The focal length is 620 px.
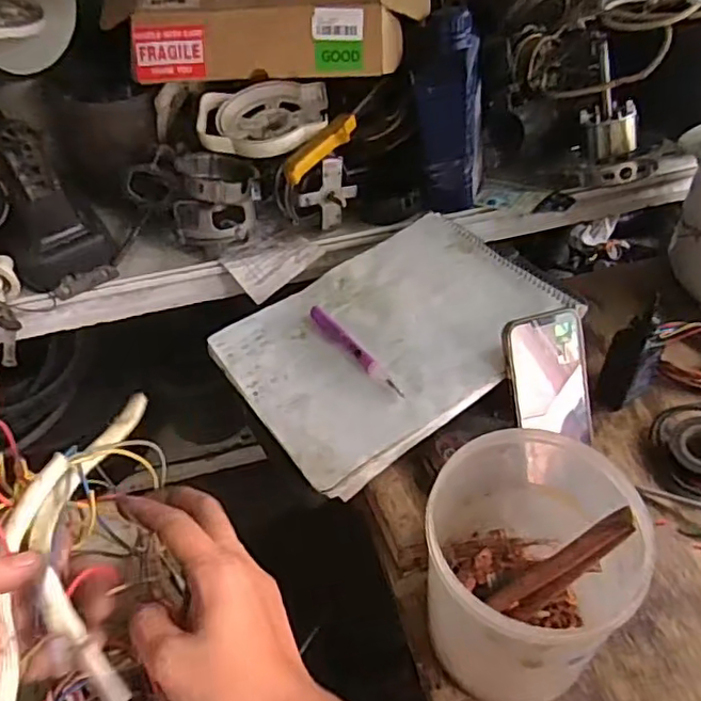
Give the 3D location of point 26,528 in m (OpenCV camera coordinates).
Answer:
(-0.170, 0.093, 0.328)

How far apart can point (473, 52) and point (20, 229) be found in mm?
522

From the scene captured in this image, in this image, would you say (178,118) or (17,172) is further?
(178,118)

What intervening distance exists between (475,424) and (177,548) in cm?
35.4

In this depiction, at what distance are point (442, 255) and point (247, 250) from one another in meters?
0.23

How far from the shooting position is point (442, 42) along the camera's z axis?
26.83 inches

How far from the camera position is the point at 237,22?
652 millimetres

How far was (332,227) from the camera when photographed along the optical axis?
743 mm

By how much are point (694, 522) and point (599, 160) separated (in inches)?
17.01

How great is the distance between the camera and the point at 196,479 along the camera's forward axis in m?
0.99

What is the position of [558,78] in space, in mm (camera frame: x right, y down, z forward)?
(263, -344, 788)

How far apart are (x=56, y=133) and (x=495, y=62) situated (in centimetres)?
55.3

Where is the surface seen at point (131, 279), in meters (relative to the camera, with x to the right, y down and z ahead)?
(-0.246, -0.080, 0.705)

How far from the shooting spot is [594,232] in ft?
3.16

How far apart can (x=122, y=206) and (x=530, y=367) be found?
53.1 centimetres

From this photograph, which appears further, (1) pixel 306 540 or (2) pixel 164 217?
(1) pixel 306 540

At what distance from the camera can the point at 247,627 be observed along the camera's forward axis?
317mm

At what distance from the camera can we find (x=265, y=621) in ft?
1.08

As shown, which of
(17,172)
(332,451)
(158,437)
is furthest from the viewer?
(158,437)

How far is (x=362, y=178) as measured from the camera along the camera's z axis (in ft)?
2.77

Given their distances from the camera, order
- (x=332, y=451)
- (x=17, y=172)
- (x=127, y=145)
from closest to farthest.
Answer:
1. (x=332, y=451)
2. (x=17, y=172)
3. (x=127, y=145)

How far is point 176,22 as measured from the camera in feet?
2.15
